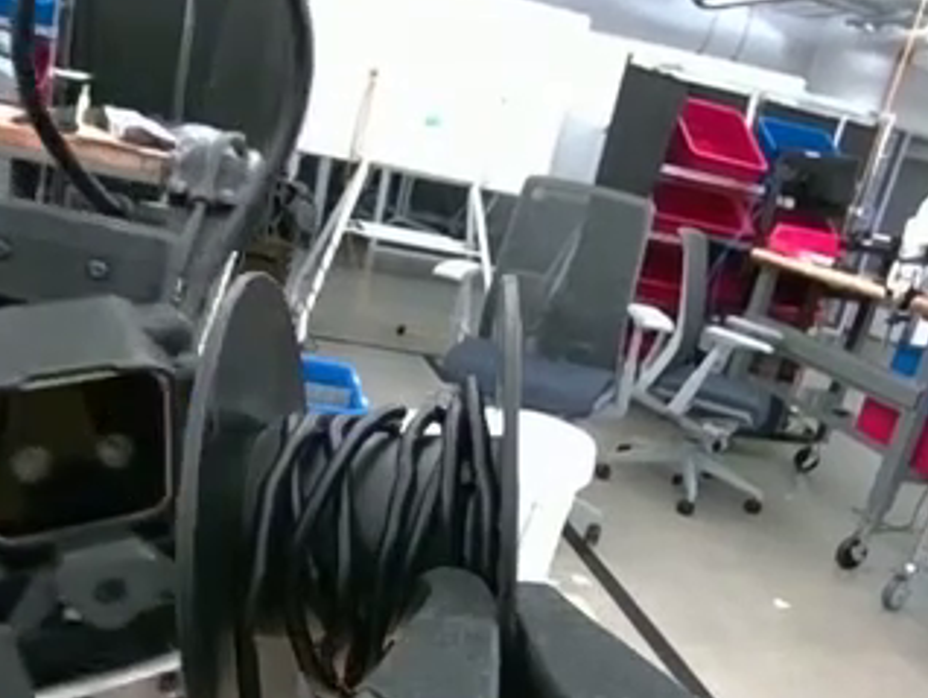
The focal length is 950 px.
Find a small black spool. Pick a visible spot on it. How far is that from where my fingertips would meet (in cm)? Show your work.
Where the fingertips would meet: at (504, 616), depth ≈ 10.9 cm
Small black spool: at (243, 679), depth ≈ 11.9 cm
Forward = object depth - fingertip depth = 11.9 - 10.9 = 1.0 cm
Right of the fingertips ≈ -3.2 cm
Down from the fingertips ≈ 1.0 cm
Total distance = √(forward² + right² + down²) = √(1.0² + (-3.2)² + 1.0²) = 3.5 cm
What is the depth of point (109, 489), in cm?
22.2
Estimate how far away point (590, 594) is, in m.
2.793
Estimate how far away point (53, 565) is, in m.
0.215
